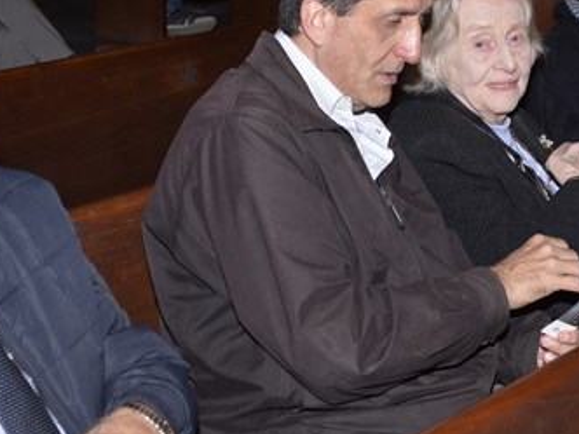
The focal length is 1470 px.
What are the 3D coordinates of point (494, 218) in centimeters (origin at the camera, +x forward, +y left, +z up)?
(240, -34, 0)

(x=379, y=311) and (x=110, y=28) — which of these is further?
(x=110, y=28)

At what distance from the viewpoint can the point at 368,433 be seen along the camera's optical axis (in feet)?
6.69

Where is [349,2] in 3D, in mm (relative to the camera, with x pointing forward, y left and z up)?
(2134, -88, 313)

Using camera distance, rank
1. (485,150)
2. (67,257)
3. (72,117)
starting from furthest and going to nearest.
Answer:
1. (72,117)
2. (485,150)
3. (67,257)

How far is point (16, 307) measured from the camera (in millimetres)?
1793

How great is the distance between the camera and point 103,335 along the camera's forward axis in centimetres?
191

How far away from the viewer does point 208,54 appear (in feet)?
11.8

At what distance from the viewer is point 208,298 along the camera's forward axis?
2.11 metres

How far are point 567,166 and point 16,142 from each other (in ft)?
3.96

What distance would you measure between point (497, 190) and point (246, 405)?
2.01 ft

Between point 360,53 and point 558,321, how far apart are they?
493mm

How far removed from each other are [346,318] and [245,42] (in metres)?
1.89

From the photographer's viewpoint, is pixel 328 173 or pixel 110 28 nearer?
pixel 328 173

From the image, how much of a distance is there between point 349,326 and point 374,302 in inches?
2.6

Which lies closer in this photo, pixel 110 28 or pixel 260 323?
pixel 260 323

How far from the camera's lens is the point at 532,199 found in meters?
2.47

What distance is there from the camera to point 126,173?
341 centimetres

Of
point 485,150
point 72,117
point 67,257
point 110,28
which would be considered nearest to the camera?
point 67,257

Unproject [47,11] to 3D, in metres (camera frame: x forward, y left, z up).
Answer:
(8.10, 1.32, 1.13)

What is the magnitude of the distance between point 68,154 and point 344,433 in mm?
1432

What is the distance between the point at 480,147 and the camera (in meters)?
2.45

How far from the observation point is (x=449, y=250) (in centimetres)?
227
